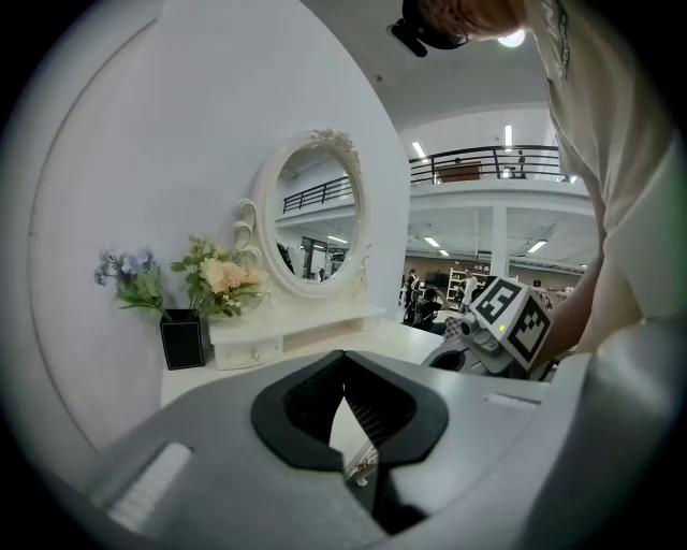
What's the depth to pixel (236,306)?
32.3 centimeters
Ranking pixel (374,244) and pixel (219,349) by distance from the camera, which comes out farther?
pixel (374,244)
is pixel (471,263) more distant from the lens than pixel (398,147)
yep
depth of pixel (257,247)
44.1 centimeters
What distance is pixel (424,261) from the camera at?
571.2 centimeters
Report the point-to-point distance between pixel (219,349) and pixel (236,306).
11.0 centimeters
